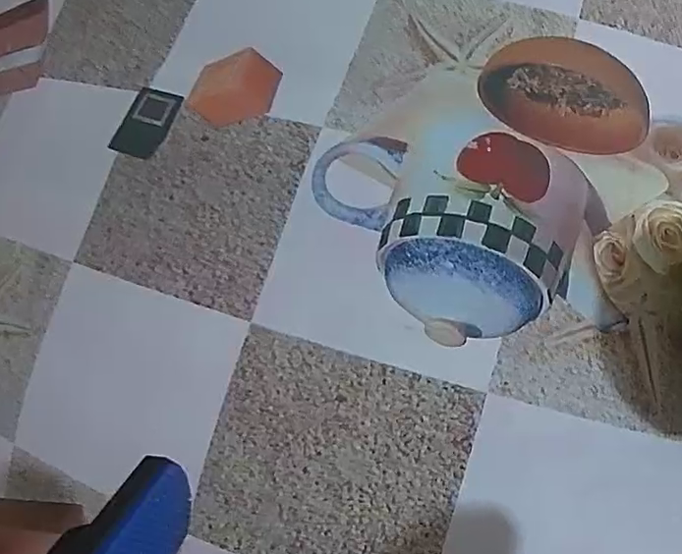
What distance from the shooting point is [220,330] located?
16.7cm

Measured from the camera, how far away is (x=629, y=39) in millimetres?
168

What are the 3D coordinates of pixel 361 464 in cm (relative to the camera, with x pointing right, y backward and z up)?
(0.4, -15.0, -4.8)

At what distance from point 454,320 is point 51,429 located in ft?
0.413

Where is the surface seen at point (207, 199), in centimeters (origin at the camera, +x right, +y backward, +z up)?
(-4.1, -17.9, 2.3)

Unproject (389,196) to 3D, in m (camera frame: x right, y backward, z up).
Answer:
(0.013, -0.168, 0.022)

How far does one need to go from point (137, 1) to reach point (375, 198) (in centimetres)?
12.9

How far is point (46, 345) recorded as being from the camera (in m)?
0.176

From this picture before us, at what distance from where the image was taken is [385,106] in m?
0.177

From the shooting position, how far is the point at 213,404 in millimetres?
161

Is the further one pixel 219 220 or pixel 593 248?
pixel 219 220

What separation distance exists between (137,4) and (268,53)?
0.066m

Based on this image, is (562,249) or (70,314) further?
(70,314)

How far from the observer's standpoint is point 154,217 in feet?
0.593

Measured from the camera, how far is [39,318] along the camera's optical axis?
0.179 meters

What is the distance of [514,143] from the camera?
0.167 metres

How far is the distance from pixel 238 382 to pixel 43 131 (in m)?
0.122

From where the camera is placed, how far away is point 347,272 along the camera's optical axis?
165 mm

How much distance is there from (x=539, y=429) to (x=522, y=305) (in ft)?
0.108

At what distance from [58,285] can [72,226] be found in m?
0.020

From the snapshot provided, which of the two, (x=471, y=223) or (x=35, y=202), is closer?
(x=471, y=223)
